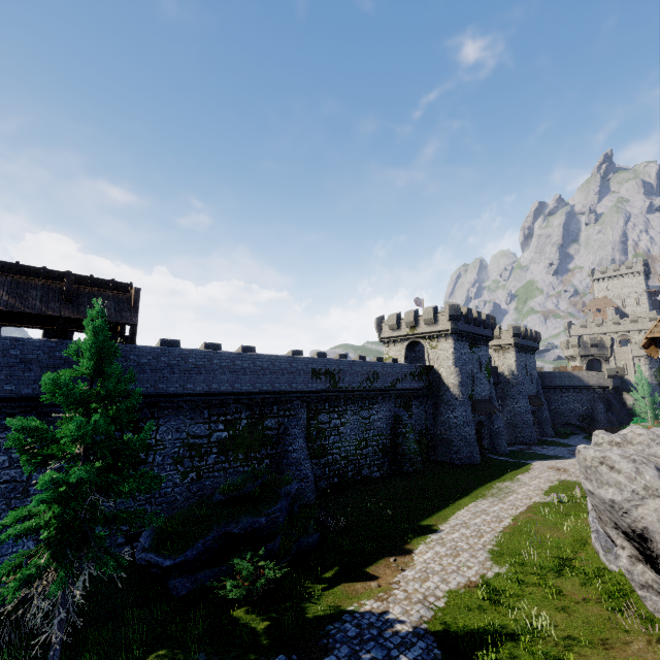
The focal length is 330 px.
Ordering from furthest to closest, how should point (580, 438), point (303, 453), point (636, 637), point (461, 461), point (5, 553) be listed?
point (580, 438) > point (461, 461) > point (303, 453) > point (5, 553) > point (636, 637)

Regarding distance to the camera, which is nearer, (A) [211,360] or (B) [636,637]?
(B) [636,637]

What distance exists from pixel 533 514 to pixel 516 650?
483 inches

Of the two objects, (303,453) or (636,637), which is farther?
(303,453)

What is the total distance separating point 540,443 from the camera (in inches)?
1821

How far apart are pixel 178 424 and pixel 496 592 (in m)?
17.0

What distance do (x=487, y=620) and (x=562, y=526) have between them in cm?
934

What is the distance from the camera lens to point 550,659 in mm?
9648

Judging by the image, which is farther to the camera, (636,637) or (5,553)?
(5,553)

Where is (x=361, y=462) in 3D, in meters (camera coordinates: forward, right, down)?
(28.77, 2.74, 11.55)

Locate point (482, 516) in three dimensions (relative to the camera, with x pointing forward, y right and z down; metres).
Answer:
(20.23, 9.33, 11.41)

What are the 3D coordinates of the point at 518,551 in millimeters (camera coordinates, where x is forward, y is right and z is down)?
(15766, 8991, 10568)

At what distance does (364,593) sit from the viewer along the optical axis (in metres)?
13.1

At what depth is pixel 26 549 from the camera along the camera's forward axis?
44.7ft

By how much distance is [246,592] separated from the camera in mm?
11773

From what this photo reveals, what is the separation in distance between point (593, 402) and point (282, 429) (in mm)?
60976

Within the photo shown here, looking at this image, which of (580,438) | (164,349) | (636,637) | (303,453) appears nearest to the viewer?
(636,637)

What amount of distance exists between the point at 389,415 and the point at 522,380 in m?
28.9

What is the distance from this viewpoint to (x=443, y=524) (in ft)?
63.2

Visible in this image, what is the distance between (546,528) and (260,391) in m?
18.2

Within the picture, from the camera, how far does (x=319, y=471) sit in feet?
83.5

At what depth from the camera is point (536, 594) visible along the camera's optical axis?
12.5 m

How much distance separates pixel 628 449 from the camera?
11.4 meters
